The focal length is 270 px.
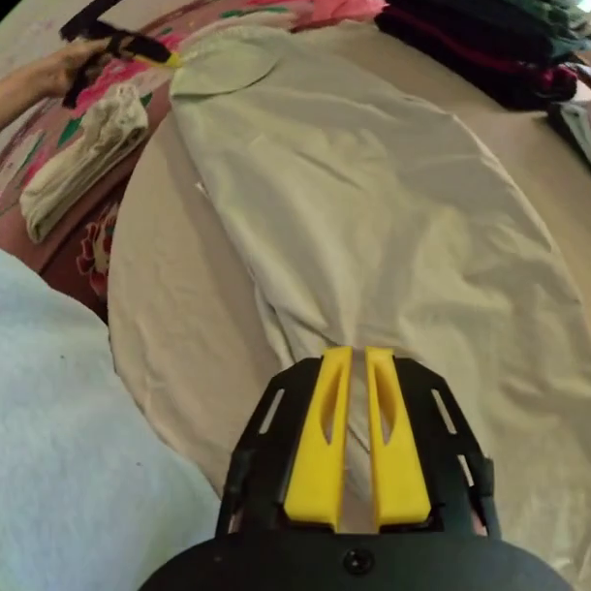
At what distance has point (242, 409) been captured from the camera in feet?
0.627

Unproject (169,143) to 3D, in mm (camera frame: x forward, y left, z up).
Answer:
(293, 156, 184)

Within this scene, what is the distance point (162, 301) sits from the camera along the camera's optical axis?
0.760 ft

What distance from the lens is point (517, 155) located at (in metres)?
0.263

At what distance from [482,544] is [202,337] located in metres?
0.215

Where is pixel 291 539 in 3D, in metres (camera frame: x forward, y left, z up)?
(0.041, 0.004, -0.048)

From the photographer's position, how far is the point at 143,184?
278 millimetres

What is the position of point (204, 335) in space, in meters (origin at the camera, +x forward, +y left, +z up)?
(0.213, 0.073, -0.029)

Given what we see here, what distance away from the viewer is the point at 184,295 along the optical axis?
0.745 ft

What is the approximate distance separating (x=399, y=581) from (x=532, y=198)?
0.381 metres

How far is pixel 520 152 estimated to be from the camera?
0.265m

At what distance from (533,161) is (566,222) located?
0.330 feet

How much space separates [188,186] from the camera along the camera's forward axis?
0.870 feet

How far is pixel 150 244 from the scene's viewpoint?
0.824 feet

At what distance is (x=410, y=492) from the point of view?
0.050 metres
